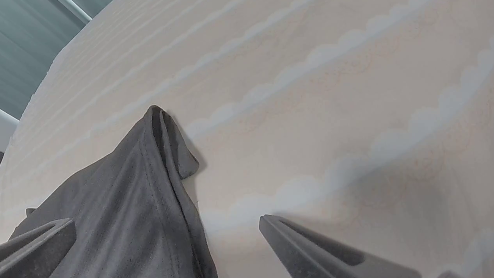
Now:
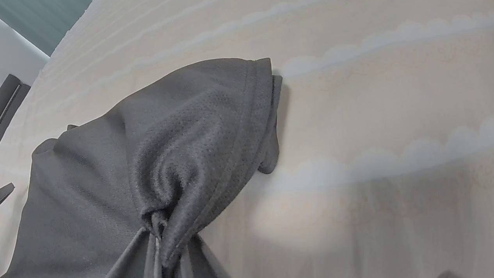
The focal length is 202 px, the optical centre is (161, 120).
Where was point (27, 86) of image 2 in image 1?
[0, 153]
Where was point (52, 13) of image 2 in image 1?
[16, 77]
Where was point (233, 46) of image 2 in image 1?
[170, 104]
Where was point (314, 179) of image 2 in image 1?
[245, 215]
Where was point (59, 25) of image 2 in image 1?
[25, 88]
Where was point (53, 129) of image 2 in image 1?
[30, 198]
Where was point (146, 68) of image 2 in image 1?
[102, 133]
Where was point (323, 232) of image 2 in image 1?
[259, 260]
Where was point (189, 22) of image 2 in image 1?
[134, 83]
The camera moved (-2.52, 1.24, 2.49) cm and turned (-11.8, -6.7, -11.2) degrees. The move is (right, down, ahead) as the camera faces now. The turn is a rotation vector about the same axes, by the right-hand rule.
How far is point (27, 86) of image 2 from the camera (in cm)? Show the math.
In image 1: (0, 153)
Lens distortion: too large to triangulate
Depth by eye ~ 190.4 cm
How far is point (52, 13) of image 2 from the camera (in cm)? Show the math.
In image 1: (16, 77)
Lens distortion: too large to triangulate
Depth by eye ~ 166.0 cm
